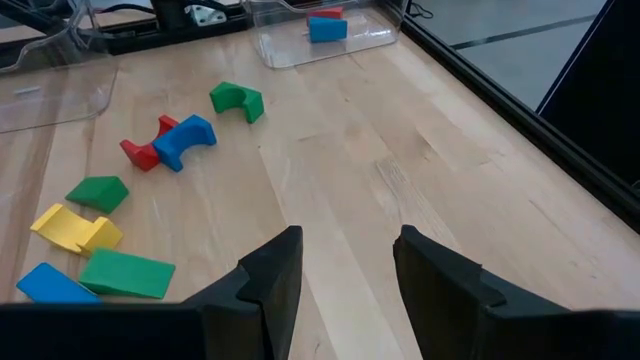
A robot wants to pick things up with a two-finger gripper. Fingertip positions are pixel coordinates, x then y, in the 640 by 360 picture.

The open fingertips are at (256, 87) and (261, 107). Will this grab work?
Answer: No

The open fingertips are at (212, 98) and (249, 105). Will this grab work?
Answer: No

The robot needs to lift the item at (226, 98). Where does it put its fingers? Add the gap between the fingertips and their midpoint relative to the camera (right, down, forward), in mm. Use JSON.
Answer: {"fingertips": [[204, 107], [273, 105]], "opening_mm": 90, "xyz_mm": [-108, -96, 419]}

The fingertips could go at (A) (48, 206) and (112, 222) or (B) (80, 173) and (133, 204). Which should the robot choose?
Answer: B

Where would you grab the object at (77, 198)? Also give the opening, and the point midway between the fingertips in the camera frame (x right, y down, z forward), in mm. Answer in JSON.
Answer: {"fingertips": [[62, 191], [126, 203]], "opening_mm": 77, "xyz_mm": [-235, 17, 330]}

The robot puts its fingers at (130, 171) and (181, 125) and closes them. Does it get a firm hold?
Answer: Yes

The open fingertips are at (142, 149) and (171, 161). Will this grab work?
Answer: No

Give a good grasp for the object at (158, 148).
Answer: [[146, 138], [187, 167]]

